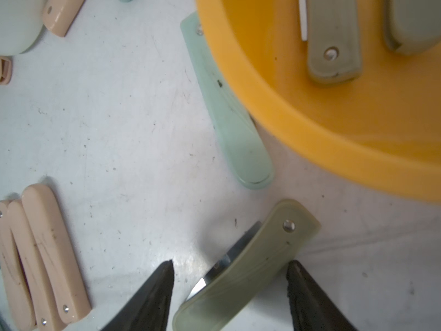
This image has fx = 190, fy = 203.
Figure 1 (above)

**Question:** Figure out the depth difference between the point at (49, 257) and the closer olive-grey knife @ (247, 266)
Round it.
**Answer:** 5 cm

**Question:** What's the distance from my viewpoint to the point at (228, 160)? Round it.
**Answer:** 10 cm

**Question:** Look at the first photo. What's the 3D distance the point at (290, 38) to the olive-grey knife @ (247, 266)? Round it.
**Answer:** 11 cm

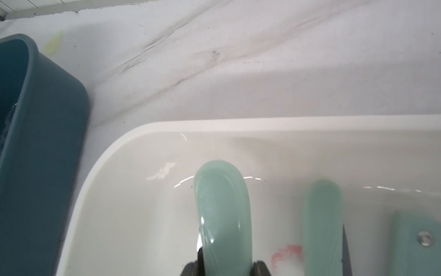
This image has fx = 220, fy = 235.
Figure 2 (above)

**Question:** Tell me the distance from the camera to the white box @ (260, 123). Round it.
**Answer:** 10 cm

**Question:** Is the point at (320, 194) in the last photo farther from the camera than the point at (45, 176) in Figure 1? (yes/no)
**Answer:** No

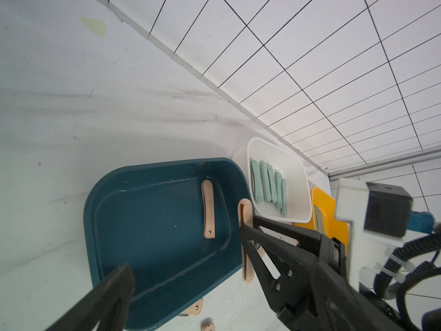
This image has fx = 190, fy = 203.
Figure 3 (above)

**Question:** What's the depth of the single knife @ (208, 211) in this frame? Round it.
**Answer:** 33 cm

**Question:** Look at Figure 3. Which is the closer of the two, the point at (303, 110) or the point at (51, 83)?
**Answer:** The point at (51, 83)

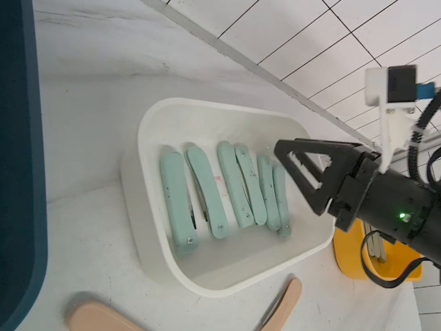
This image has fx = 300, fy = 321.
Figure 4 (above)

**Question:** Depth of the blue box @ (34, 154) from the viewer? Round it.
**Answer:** 21 cm

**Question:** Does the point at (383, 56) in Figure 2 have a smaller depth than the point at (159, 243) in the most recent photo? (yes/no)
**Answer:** Yes

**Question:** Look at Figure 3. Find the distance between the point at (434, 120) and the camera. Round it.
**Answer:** 53 cm

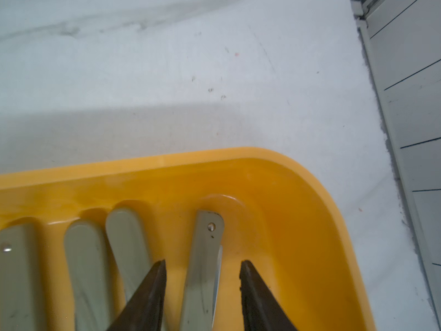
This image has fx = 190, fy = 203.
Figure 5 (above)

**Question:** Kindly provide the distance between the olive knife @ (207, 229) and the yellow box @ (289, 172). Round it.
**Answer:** 7 cm

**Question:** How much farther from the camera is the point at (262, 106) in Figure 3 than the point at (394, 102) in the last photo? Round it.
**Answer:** 26 cm

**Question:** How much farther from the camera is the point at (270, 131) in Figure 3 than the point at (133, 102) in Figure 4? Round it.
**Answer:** 29 cm

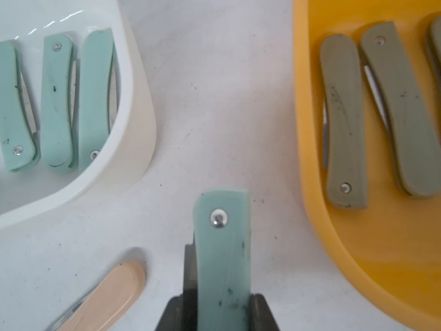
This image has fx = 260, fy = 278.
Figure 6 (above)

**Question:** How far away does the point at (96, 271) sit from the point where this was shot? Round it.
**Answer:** 16 cm

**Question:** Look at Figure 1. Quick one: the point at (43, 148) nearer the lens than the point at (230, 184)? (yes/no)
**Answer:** No

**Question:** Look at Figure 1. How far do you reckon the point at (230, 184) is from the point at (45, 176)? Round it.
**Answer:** 15 cm

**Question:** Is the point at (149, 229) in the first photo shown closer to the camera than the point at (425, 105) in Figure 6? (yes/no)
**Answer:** Yes

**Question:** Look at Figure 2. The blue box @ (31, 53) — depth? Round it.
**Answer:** 19 cm

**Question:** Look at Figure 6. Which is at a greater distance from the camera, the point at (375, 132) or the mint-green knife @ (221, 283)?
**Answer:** The point at (375, 132)

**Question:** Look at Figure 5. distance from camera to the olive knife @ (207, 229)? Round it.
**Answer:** 13 cm

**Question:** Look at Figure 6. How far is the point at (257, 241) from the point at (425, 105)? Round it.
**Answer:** 12 cm

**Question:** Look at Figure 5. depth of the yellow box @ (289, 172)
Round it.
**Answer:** 10 cm

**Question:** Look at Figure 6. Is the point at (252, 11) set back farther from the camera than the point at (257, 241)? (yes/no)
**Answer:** Yes

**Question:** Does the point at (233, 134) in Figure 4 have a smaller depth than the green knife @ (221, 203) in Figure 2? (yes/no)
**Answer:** No

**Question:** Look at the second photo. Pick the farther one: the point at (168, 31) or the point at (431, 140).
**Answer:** The point at (168, 31)

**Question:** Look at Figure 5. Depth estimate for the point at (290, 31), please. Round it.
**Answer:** 22 cm

